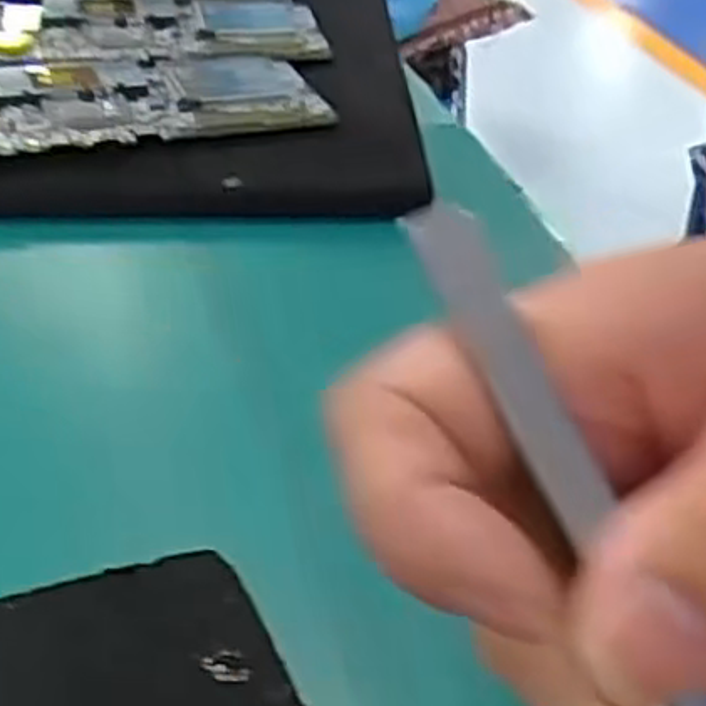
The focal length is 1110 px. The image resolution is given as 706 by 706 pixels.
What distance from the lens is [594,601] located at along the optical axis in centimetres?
14.1

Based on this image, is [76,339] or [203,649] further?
[76,339]

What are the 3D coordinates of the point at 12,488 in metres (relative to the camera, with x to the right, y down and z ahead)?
(-0.109, 0.044, 0.352)

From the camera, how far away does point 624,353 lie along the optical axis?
162 mm

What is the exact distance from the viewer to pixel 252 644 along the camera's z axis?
218 millimetres

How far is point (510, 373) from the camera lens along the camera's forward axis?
0.160 metres

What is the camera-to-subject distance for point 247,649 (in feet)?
0.713

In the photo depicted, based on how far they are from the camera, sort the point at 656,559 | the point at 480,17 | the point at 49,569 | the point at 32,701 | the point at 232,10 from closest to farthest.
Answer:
the point at 656,559, the point at 32,701, the point at 49,569, the point at 232,10, the point at 480,17

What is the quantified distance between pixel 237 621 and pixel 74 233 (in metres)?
0.194

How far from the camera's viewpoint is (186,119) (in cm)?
41.5

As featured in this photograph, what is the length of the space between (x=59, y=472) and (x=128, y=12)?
244 millimetres

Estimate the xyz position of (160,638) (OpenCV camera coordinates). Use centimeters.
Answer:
(-3.8, 5.7, 21.7)

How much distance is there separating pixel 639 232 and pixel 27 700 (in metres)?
2.417

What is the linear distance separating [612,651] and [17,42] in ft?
1.331

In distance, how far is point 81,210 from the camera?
1.255 ft

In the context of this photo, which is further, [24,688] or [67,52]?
[67,52]

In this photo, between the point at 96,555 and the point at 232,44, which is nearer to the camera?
the point at 96,555

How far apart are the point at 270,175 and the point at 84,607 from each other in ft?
0.663

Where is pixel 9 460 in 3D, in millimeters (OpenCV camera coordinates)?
(-110, 34, 353)

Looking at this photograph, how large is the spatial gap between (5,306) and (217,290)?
0.226 feet

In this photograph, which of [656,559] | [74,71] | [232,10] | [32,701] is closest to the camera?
[656,559]

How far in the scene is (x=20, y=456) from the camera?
0.354 m

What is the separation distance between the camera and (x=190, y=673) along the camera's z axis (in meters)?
0.211
